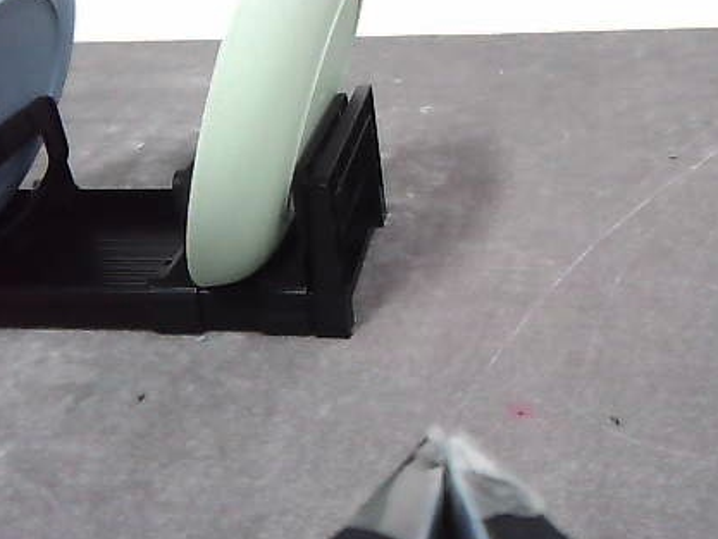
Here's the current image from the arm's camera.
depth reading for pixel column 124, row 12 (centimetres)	80.0
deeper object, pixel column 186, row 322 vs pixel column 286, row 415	pixel column 186, row 322
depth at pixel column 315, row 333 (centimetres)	36.5
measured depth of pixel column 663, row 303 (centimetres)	35.3
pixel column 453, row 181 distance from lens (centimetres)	48.8
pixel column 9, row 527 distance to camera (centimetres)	28.7
